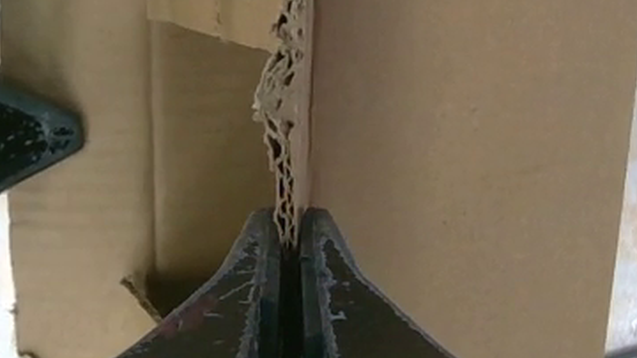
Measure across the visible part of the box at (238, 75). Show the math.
Actual span ≈ 19.0 cm
Endpoints: (2, 68), (634, 89)
Span in pixels = √((634 − 2)² + (89 − 68)²) = 632 px
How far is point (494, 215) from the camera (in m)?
0.22
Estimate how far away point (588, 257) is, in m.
0.23
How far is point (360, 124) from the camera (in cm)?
19.1
